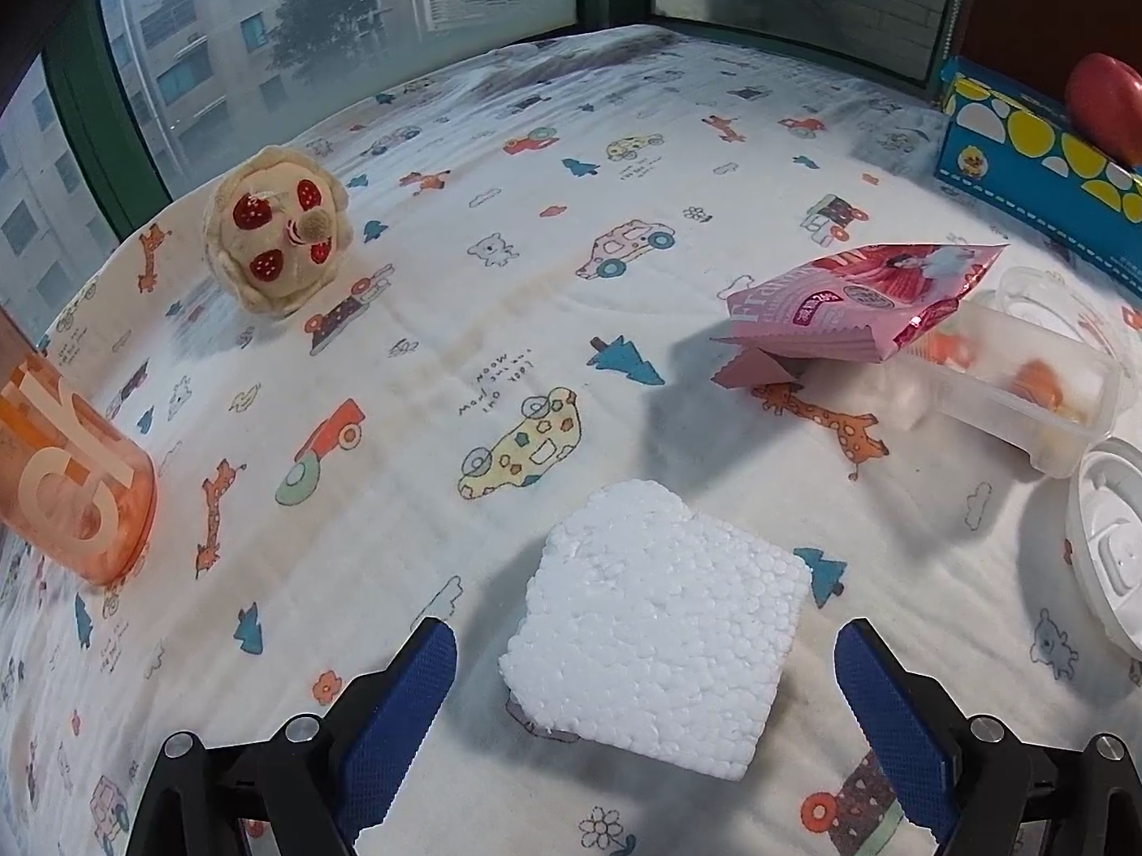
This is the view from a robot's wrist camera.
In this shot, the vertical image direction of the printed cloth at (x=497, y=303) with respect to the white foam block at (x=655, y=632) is up.
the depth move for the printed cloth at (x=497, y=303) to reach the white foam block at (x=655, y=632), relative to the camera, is closer
